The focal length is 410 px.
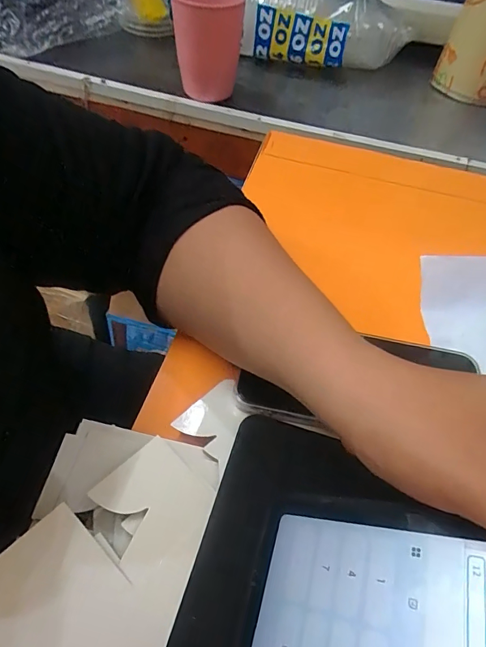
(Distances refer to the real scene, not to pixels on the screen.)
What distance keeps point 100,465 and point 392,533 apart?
0.166 m

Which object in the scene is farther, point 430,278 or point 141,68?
point 141,68

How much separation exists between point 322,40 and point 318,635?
585mm

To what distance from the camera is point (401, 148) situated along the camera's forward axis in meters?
0.449

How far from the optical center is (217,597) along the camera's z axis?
0.659ft

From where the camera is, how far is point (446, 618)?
0.146 meters

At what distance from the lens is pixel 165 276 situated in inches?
10.26

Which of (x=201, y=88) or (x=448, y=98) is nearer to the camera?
(x=201, y=88)

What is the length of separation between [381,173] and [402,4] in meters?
0.279

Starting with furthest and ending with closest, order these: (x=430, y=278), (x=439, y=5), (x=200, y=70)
(x=439, y=5) > (x=200, y=70) > (x=430, y=278)

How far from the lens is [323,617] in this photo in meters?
0.171

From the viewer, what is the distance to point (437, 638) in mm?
144

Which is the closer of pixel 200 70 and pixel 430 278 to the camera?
pixel 430 278

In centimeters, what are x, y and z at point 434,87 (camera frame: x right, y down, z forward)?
(24.7, -30.3, 54.6)

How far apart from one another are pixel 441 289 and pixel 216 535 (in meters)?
0.262

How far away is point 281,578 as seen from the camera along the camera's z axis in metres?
0.193

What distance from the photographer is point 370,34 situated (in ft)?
1.611

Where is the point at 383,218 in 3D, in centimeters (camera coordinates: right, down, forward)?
(13.3, -9.8, 39.4)

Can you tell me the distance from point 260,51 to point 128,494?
1.826ft

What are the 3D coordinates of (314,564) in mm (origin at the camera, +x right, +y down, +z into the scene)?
(34, 114, 187)

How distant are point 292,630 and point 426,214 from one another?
0.366 m

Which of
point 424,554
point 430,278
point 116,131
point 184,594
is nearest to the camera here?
point 424,554

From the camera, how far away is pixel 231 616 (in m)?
0.195
